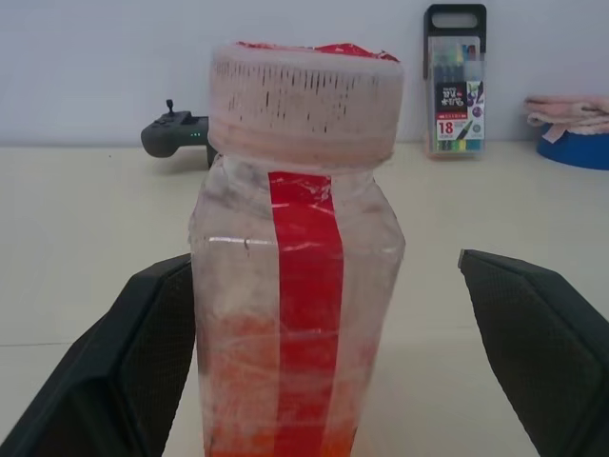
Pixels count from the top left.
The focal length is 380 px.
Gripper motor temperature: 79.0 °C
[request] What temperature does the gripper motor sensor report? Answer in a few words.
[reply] 79.0 °C
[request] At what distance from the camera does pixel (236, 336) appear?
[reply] about 73mm
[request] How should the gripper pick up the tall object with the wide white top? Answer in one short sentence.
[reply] Close the fingers gently on both sides of its body and keep it upright while lifting.
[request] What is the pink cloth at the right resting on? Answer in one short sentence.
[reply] The pink cloth is resting on a round blue object.
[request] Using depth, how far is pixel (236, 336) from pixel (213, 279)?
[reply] about 12mm
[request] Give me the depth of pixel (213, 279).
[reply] about 72mm
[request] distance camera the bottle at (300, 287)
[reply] about 67mm
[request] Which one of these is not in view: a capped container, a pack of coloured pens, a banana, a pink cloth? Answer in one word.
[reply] Banana
